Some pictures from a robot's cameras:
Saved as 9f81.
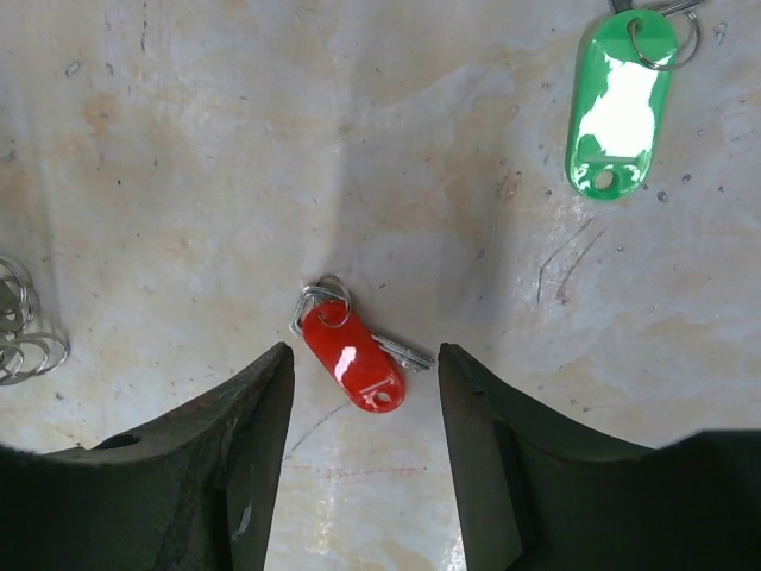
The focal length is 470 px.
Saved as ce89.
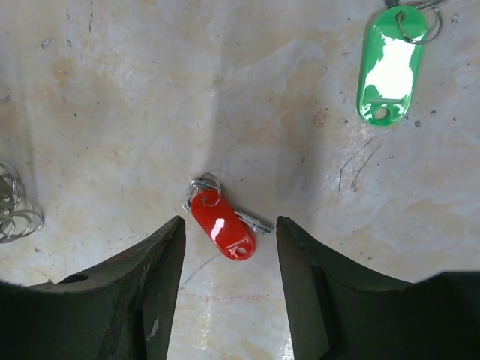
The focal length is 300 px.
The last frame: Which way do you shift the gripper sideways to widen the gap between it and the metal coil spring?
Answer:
right
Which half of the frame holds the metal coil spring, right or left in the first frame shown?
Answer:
left
